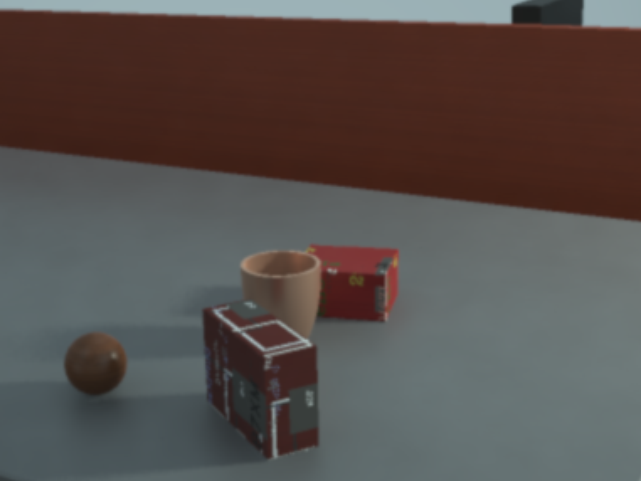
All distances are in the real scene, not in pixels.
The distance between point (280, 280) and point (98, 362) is 14.3 cm.
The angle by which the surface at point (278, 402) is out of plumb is 0°.
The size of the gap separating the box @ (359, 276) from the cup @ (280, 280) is 2.0 cm.
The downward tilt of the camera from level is 18°.
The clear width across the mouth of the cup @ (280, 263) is 5.3 cm.
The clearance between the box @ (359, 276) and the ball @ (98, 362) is 16.7 cm.
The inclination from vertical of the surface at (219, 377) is 0°.
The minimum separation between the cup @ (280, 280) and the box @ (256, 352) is 5.8 cm.
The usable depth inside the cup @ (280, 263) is 5.7 cm.
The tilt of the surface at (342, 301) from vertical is 0°.
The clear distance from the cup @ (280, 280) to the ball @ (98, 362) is 10.2 cm.
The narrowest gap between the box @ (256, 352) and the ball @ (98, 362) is 5.8 cm.
